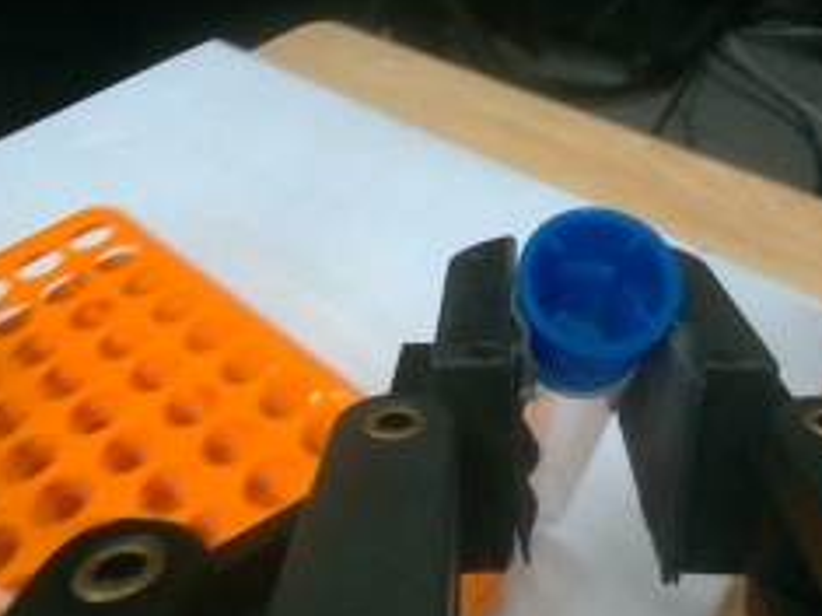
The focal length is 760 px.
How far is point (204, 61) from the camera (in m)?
0.530
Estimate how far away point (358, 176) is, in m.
0.421
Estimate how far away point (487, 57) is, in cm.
154.5
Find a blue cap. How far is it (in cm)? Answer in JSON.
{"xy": [596, 264], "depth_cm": 9.1}
